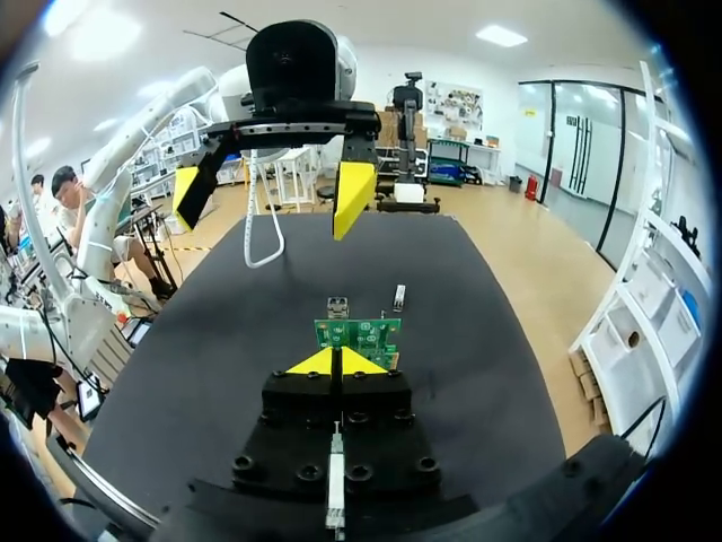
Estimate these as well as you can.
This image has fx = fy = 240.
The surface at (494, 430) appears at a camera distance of 18.8 centimetres.
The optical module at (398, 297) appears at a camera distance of 38.9 centimetres.
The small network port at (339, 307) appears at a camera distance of 17.3 centimetres.
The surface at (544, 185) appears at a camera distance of 287.3 centimetres.
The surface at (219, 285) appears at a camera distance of 44.9 centimetres.
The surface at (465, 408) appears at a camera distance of 22.3 centimetres.
